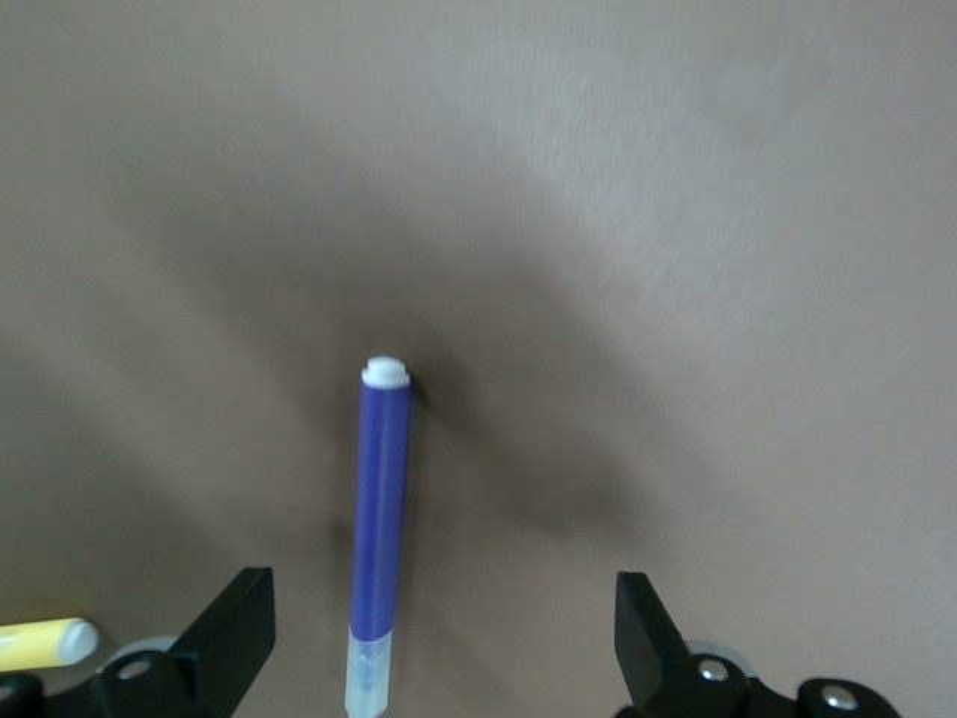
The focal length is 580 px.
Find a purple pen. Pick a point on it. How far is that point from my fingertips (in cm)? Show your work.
Where the fingertips would meet: at (446, 584), depth ≈ 16.4 cm
Purple pen: at (380, 524), depth ≈ 18.8 cm
Forward = object depth - fingertip depth = 18.8 - 16.4 = 2.4 cm
Right of the fingertips ≈ -2.3 cm
Down from the fingertips ≈ -1.1 cm
Straight-line distance = √(forward² + right² + down²) = √(2.4² + (-2.3)² + (-1.1)²) = 3.5 cm
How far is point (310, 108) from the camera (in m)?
0.167
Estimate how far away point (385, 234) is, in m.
0.174
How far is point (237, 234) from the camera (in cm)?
17.7
